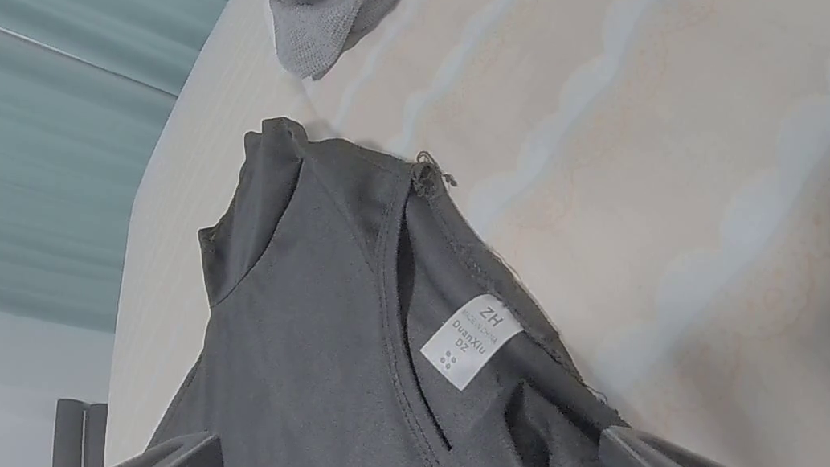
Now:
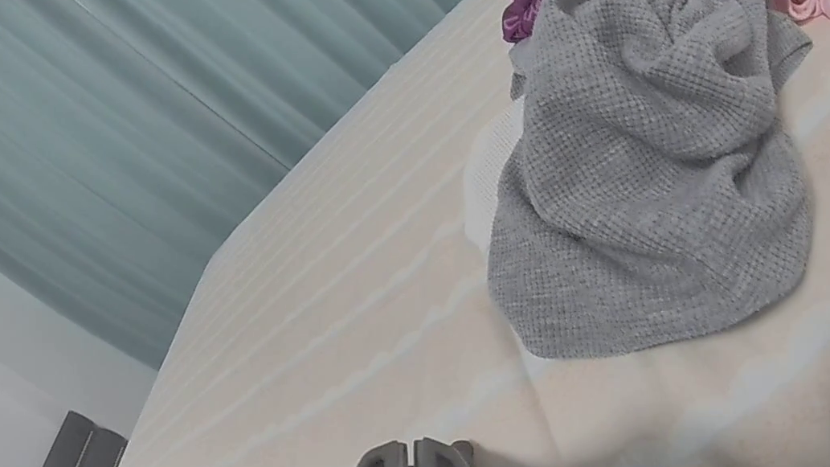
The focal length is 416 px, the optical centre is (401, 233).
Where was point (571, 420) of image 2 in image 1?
[323, 100]
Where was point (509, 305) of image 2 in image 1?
[285, 59]
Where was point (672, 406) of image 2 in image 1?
[360, 63]
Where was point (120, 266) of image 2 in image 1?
[58, 247]
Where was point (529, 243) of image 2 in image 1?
[284, 19]
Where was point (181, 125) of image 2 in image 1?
[71, 90]
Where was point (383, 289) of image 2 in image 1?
[243, 112]
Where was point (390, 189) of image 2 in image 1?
[243, 55]
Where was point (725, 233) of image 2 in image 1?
out of view
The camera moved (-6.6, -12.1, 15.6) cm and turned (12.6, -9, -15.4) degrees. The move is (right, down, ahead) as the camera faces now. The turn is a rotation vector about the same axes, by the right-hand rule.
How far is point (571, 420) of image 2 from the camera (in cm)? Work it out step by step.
Match in image 1: (323, 100)
Lens distortion: too large to triangulate
Estimated depth ~ 16.9 cm
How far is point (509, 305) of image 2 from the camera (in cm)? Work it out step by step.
Match in image 1: (285, 59)
Lens distortion: too large to triangulate
Estimated depth ~ 20.8 cm
